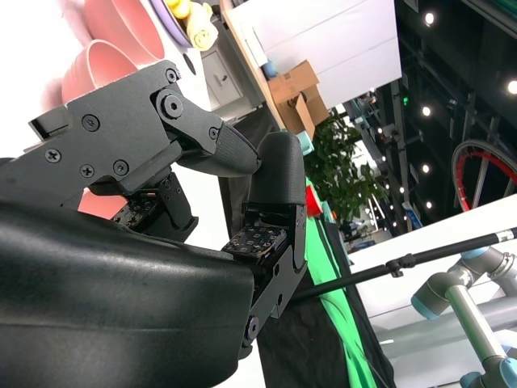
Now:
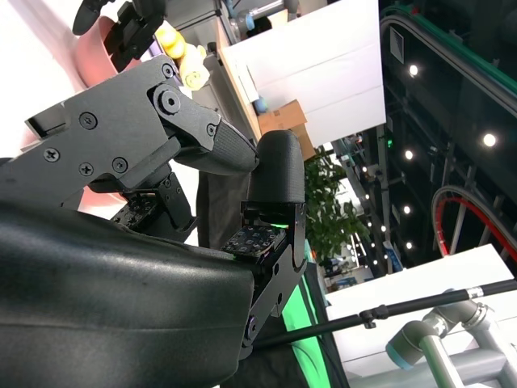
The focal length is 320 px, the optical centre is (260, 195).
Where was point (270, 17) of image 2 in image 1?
out of view
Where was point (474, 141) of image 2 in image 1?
[497, 89]
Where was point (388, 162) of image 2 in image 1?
[404, 121]
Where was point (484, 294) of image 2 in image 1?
[514, 237]
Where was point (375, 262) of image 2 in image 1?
[394, 224]
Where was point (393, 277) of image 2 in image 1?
[415, 232]
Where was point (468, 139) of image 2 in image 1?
[491, 88]
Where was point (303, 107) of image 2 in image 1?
[314, 67]
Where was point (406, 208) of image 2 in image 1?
[425, 167]
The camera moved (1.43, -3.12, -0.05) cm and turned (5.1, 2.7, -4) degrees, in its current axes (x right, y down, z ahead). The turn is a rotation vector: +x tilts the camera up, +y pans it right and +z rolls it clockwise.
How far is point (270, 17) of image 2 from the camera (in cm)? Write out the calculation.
Match in image 1: out of view, so can't triangulate
Estimated depth ≈ 267.7 cm
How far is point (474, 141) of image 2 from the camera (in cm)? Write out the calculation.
Match in image 1: (497, 89)
Lens distortion: small
With the camera's turn undone = (497, 89) rotated by (-5.1, -2.7, 4) degrees = (475, 138)
Parallax in y = 138 − 141 = -3 px, too small to triangulate
Estimated depth ≈ 347.2 cm
